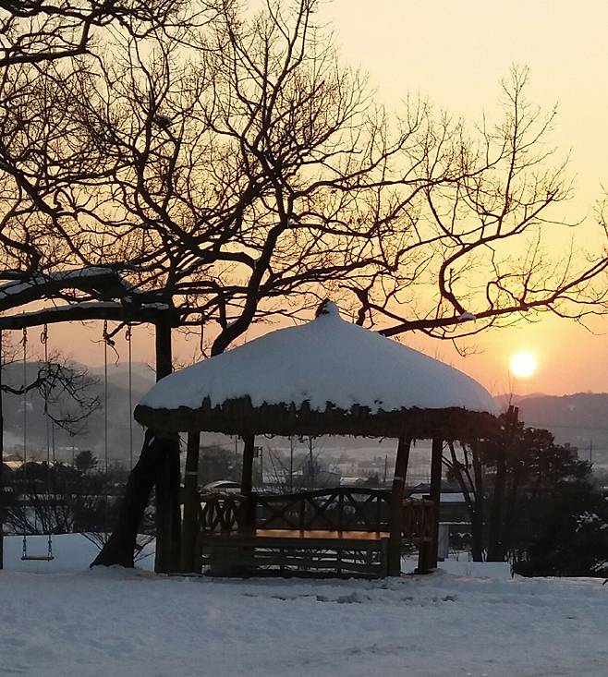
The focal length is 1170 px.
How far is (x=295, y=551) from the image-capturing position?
48.4ft

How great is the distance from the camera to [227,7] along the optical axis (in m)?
15.5

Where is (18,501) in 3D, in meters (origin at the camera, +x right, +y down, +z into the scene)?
(-13.03, 7.48, 53.28)

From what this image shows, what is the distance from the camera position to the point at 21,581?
13.5 metres

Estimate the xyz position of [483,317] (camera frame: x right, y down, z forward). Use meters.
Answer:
(2.85, -0.34, 18.47)

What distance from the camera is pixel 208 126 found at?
52.3 feet

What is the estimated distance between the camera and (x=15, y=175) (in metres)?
13.5

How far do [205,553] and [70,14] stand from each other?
6.76 meters

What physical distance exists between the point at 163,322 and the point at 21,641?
959 centimetres

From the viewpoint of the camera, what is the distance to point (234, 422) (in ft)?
46.3

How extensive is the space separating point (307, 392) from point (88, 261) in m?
3.42

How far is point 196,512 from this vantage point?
15.0 metres

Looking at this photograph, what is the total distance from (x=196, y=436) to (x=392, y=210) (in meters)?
4.82

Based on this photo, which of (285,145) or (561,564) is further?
(561,564)

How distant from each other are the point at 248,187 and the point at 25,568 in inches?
723

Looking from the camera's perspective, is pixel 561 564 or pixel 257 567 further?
pixel 561 564

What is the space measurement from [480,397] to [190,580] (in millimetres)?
4329

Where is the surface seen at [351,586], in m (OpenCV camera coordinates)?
(0.56, 2.91, 13.70)

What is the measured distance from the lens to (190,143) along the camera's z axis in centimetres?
1576

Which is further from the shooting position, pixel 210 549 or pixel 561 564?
pixel 561 564

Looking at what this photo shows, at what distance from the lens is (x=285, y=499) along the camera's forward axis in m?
16.8

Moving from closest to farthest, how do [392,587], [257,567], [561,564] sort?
[392,587]
[257,567]
[561,564]

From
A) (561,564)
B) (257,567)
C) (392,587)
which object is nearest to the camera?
(392,587)
